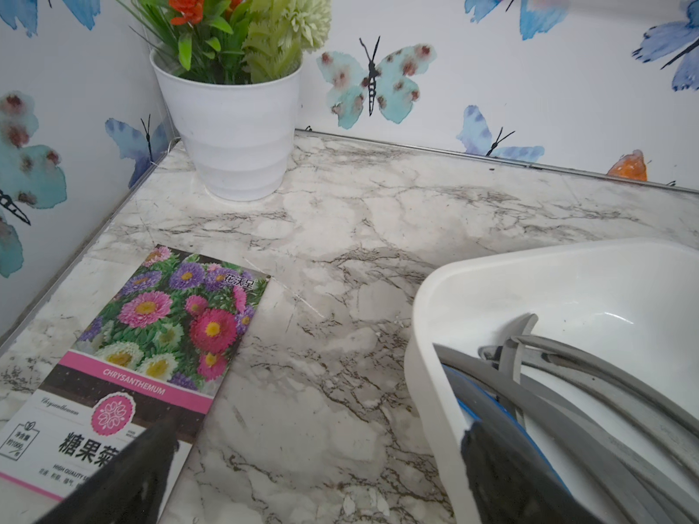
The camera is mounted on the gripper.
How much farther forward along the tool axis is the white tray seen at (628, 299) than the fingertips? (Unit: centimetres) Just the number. 14.5
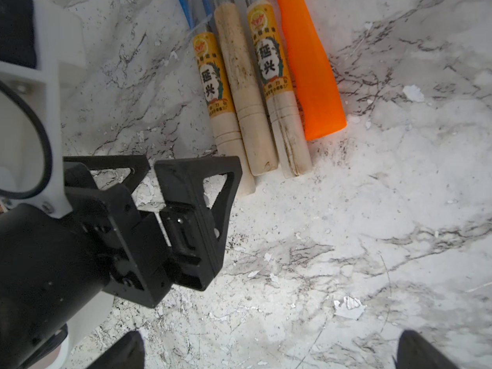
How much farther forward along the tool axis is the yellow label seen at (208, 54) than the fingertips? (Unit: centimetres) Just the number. 17.7
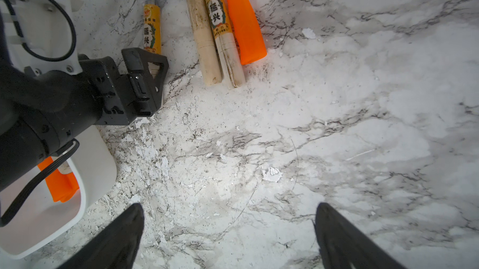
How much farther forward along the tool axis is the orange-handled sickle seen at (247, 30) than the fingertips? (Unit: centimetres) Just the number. 16.2
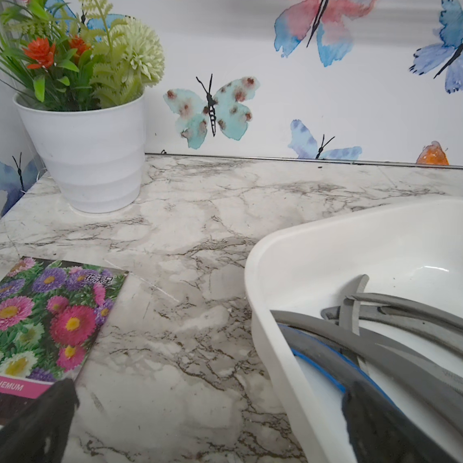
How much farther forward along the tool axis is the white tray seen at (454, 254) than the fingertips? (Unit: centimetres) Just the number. 16.1
